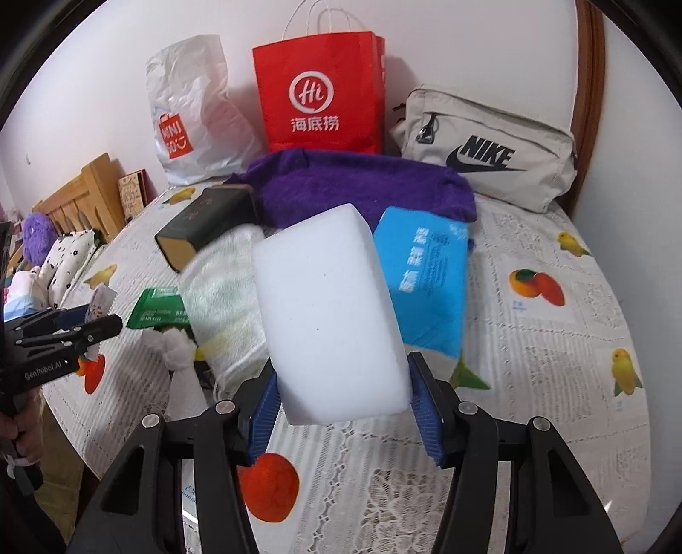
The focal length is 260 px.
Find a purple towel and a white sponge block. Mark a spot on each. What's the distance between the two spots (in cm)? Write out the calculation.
Purple towel: pixel (297, 183), depth ~ 41.8 cm
White sponge block: pixel (330, 324), depth ~ 9.5 cm
Offset in the image plane ~ 20.9 cm
Depth offset = 41.8 - 9.5 = 32.3 cm
Distance = sqrt(offset in the image plane**2 + depth offset**2) = sqrt(20.9**2 + 32.3**2) = 38.5 cm
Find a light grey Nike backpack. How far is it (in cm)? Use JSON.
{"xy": [515, 158], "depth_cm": 33.1}
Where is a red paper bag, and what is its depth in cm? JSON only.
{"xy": [320, 85], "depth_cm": 35.5}
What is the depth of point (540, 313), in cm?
22.5
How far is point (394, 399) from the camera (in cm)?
9.0
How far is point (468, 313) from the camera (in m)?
0.231
